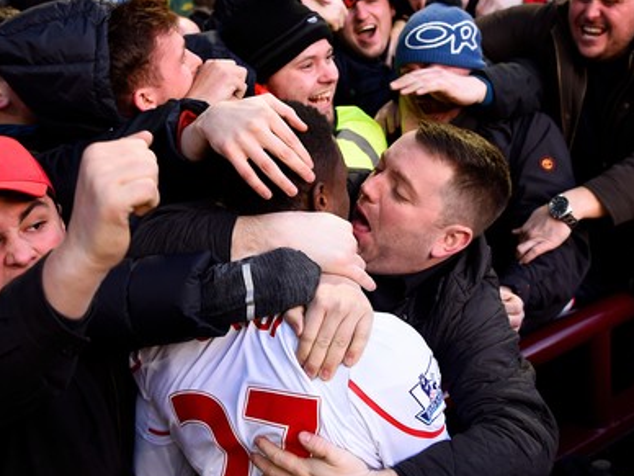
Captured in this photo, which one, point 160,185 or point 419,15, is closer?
point 160,185

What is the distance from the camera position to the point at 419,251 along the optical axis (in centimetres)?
245

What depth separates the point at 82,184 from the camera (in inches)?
56.8

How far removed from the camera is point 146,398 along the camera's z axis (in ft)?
6.91

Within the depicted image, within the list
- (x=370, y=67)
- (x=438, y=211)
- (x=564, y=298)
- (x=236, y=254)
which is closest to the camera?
(x=236, y=254)

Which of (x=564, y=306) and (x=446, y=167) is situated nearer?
(x=446, y=167)

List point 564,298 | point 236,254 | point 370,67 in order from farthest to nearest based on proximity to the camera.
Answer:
point 370,67
point 564,298
point 236,254

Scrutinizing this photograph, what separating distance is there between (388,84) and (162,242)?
80.6 inches

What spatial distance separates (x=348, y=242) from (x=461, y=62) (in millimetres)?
1429

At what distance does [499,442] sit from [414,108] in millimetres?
1583

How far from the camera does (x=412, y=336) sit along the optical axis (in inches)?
77.5

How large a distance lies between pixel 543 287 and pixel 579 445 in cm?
52

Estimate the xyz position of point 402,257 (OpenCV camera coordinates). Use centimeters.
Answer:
(22, 5, 247)

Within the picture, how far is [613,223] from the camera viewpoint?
3248 mm

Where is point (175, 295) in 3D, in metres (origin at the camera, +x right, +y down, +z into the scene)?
(-0.27, 0.11, 1.82)

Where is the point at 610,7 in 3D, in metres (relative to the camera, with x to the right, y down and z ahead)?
(1.05, -0.83, 3.44)

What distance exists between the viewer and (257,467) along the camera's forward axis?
192cm

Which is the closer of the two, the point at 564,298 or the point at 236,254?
the point at 236,254

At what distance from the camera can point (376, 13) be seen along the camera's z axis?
3.98 m

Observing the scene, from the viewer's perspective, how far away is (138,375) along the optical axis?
211 cm

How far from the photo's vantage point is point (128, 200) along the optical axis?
4.60 feet

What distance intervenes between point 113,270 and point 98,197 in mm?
561

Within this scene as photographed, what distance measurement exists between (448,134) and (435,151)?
2.8 inches
